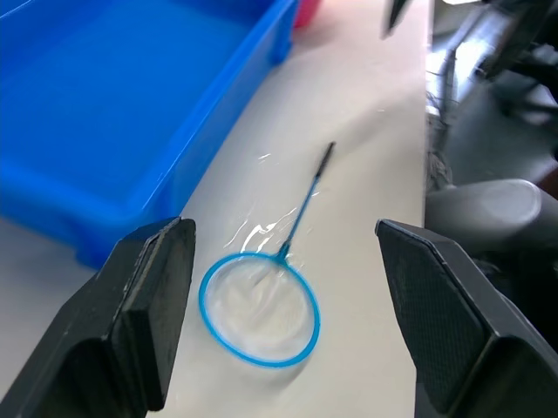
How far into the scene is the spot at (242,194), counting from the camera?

That's 237 millimeters.

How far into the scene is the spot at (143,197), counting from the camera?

That's 143 millimeters.

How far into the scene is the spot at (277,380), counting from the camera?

That's 177 millimeters.

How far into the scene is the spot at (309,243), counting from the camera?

That's 225 millimeters.

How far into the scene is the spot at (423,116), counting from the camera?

That's 329 millimeters.

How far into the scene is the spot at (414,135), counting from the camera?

That's 311 millimeters.

